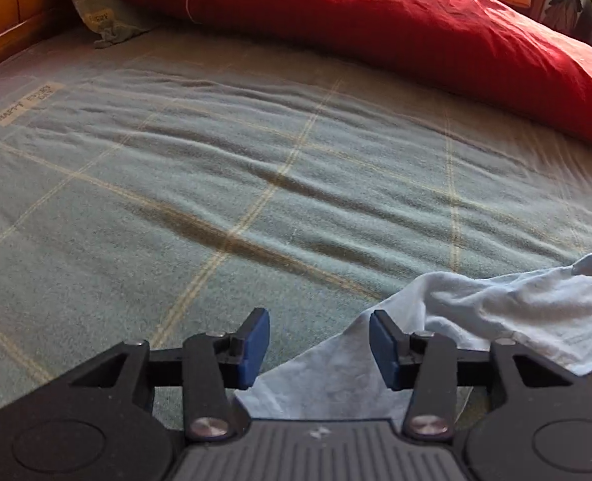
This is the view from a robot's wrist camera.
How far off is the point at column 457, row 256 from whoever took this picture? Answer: 27.6 cm
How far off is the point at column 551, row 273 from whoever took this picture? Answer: 26.7 cm
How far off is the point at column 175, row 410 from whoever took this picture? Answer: 17.0 cm
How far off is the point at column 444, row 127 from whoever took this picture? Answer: 43.9 cm
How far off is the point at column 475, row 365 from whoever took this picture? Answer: 9.1 cm
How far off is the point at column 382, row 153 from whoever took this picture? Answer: 36.8 cm
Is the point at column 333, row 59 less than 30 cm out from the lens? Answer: no
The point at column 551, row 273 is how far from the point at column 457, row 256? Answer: 9.4 cm
